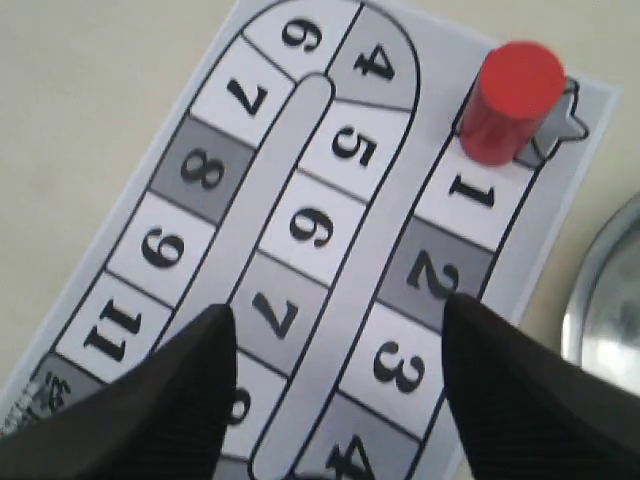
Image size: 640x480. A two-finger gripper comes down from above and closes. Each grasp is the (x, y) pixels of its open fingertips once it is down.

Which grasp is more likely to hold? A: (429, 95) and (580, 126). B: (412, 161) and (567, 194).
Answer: A

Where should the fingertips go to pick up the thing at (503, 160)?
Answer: [[449, 86], [560, 138]]

